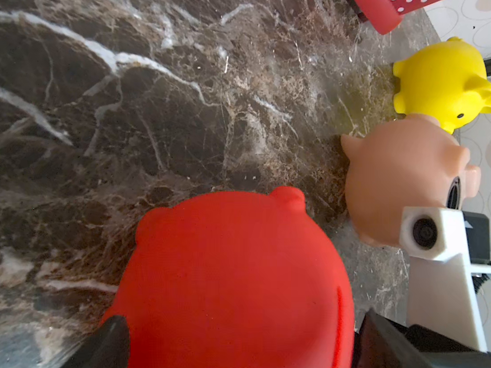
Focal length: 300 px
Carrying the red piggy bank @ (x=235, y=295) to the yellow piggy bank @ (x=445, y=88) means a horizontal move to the right in the frame.
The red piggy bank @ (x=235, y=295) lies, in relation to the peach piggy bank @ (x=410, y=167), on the left side of it in the image.
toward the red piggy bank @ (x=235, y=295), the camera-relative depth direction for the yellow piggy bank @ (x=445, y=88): closer
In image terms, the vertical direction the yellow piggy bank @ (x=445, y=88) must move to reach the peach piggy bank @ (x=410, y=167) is down.
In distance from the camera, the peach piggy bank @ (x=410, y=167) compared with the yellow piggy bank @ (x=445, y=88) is closer.
